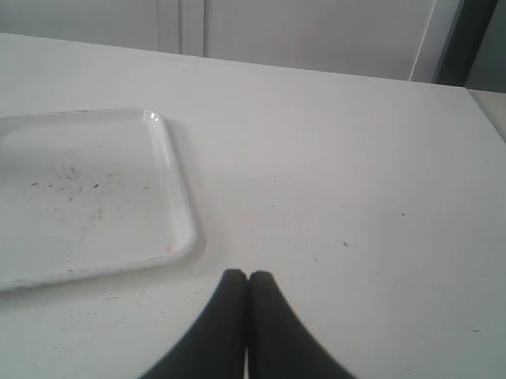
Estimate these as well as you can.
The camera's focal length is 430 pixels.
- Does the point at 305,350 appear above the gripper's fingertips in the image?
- No.
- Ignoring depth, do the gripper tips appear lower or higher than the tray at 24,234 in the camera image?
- The gripper tips are lower in the camera image.
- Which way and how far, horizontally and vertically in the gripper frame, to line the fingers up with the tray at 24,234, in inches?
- It's 7.0 in to the left and 3.3 in down.
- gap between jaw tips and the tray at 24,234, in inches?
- 11.5 in, roughly.
